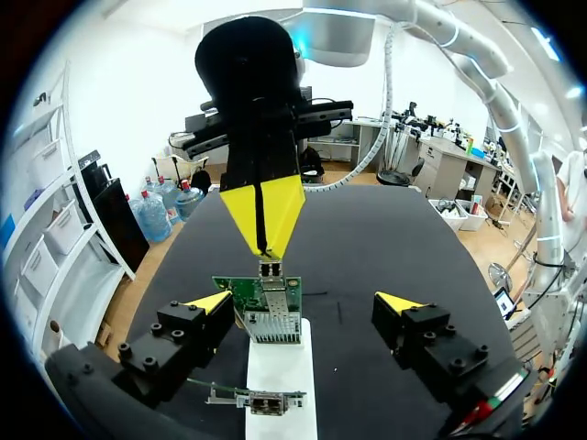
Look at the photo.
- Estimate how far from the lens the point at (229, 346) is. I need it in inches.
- 8.2 inches.
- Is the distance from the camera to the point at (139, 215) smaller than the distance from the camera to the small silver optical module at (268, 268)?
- Nope.
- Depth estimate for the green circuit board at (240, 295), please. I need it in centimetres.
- 14.0 centimetres.
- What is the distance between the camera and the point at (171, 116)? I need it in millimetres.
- 1942 millimetres.
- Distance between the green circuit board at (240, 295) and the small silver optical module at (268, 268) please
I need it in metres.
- 0.044 metres.
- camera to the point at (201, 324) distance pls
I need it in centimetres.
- 6.5 centimetres.
